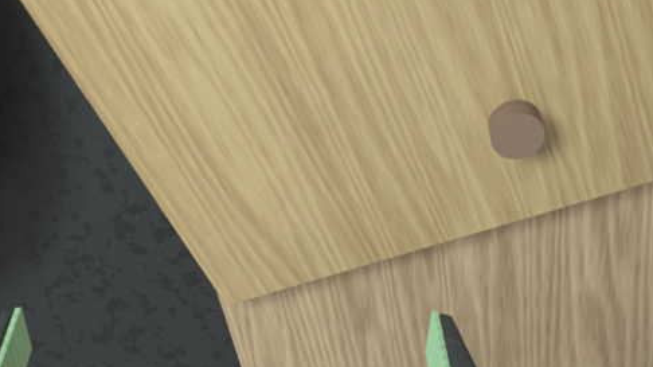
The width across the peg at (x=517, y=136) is 15 mm.
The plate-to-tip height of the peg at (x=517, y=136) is 8 mm.
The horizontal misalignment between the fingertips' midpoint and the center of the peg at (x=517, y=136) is 69 mm.
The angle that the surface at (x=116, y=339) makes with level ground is 0 deg.
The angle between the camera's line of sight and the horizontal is 56 deg.
